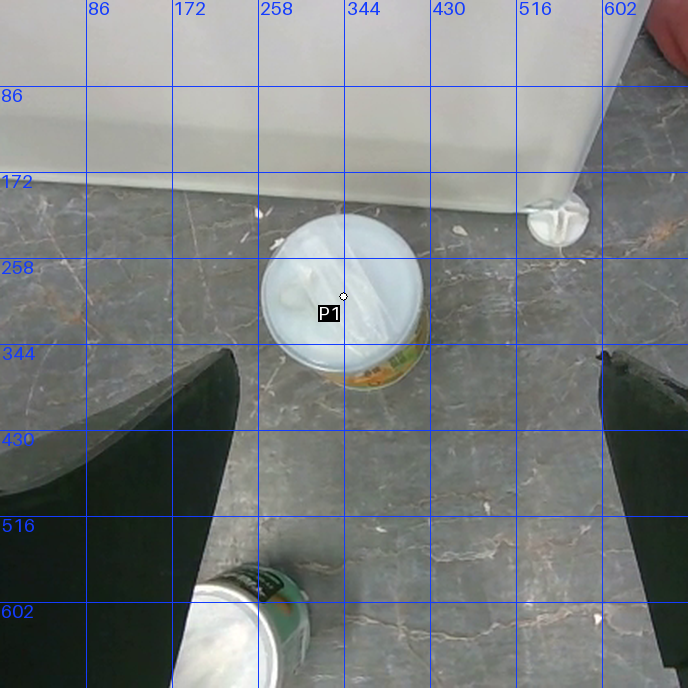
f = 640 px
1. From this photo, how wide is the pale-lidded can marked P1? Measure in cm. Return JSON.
{"estimate_cm": 7.6}
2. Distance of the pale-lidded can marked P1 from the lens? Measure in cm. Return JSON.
{"estimate_cm": 28.9}
